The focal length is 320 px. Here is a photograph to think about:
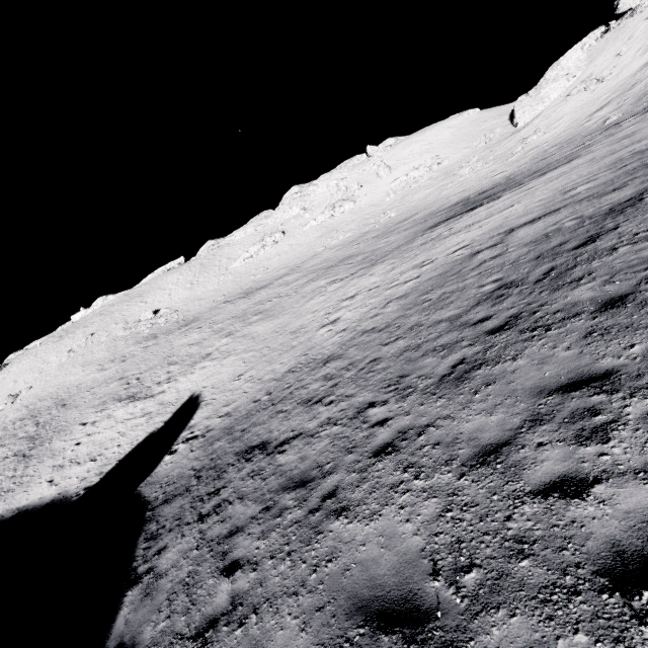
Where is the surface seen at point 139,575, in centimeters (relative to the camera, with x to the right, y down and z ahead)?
(-479, 652, 840)

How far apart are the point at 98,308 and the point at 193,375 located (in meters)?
56.9

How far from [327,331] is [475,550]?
16.0 m

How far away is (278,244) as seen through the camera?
213 ft

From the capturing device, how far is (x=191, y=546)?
812 cm

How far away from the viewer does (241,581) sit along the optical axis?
579cm

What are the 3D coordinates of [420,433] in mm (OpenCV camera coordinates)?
(1884, 2140, 6312)

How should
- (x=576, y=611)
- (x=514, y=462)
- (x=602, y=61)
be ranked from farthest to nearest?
1. (x=602, y=61)
2. (x=514, y=462)
3. (x=576, y=611)

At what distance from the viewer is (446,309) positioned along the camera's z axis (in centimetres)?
1141

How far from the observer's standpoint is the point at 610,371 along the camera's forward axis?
487 centimetres

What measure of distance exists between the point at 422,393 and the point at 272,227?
235 feet

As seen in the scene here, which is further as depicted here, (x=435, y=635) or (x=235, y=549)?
(x=235, y=549)

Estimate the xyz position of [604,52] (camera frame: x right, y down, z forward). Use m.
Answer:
(38.70, -37.44, 44.62)

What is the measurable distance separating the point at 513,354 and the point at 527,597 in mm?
4563

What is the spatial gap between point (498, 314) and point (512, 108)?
71233mm

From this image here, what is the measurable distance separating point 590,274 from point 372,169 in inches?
2775

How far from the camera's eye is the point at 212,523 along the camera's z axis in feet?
27.9

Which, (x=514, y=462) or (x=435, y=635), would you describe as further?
(x=514, y=462)

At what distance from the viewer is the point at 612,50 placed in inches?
1715

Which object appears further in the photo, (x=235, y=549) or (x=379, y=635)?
(x=235, y=549)

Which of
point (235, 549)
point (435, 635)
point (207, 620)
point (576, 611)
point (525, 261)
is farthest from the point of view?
point (525, 261)

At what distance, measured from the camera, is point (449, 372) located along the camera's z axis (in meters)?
7.72

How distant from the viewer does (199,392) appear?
2414cm
